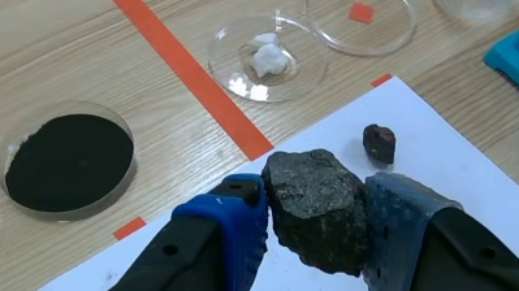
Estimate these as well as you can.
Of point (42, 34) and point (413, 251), point (42, 34) is lower.
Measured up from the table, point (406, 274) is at 180 millimeters.
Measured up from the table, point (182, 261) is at 194 millimeters.
